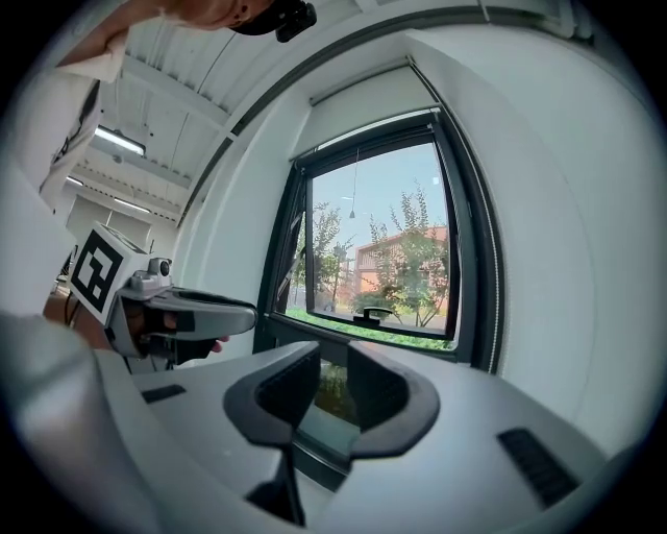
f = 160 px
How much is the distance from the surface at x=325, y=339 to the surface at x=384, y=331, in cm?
27.3
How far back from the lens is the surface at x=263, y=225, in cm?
64.5
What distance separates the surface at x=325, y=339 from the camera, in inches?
17.8
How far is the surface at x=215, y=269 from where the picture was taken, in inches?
18.6
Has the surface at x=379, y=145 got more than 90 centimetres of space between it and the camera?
no
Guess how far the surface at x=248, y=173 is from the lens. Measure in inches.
22.2
